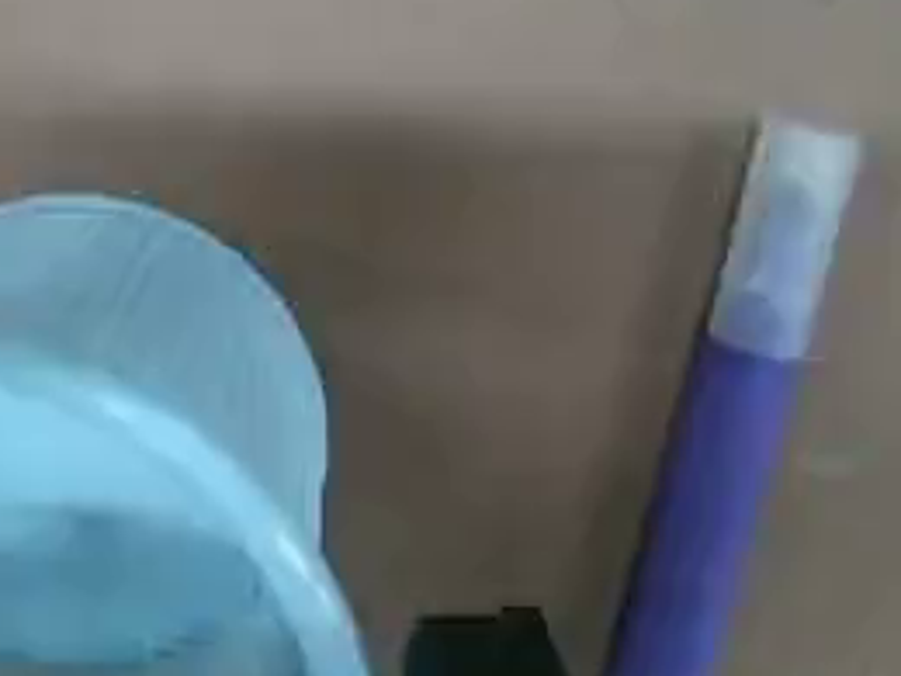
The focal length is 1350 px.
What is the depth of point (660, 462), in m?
0.222
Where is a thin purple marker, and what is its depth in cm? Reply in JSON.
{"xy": [712, 466], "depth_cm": 21.5}
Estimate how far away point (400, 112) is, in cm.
21.3
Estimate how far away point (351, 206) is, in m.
0.216
